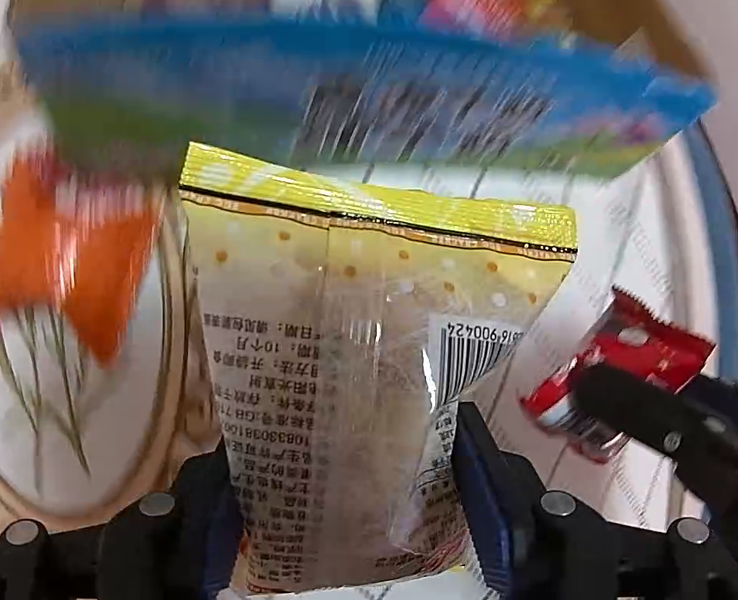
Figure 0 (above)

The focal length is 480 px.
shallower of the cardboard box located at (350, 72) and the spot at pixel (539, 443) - The cardboard box located at (350, 72)
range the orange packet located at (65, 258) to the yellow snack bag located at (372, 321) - 0.201 meters
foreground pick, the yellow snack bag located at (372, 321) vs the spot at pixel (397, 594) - The yellow snack bag located at (372, 321)
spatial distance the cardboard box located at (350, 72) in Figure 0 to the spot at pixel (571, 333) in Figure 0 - 0.195 meters
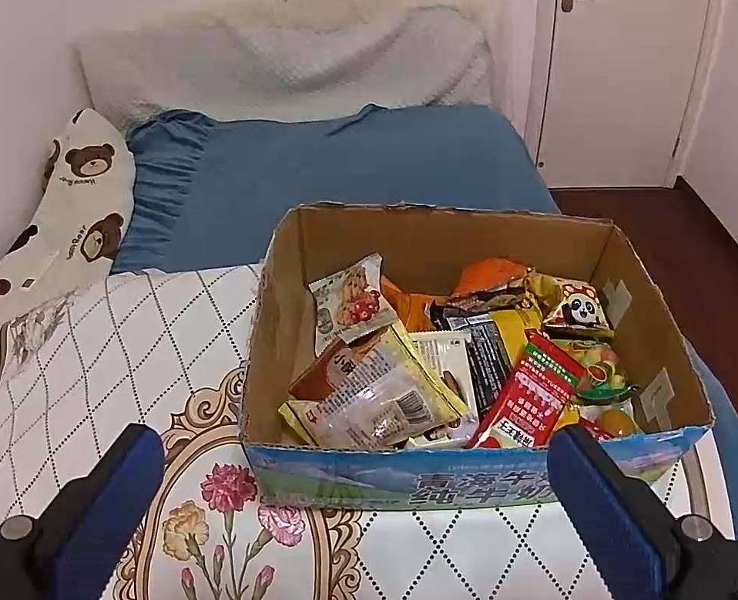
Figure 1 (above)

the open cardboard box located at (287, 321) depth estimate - 0.422 meters
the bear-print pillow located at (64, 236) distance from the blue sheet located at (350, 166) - 0.823 meters
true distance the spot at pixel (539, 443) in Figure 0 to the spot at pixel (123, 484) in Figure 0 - 0.224 meters
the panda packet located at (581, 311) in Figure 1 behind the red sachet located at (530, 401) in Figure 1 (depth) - 0.067 meters
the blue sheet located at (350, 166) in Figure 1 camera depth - 1.305 meters
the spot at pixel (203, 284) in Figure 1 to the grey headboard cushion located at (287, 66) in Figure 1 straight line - 1.197 meters
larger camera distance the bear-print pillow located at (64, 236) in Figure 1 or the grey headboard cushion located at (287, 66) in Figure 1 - The grey headboard cushion
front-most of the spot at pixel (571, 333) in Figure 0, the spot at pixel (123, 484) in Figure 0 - The spot at pixel (123, 484) in Figure 0
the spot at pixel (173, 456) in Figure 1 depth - 0.371 meters
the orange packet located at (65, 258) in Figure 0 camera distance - 0.211 meters
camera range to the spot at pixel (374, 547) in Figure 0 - 0.101 meters
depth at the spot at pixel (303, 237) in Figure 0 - 0.086 meters
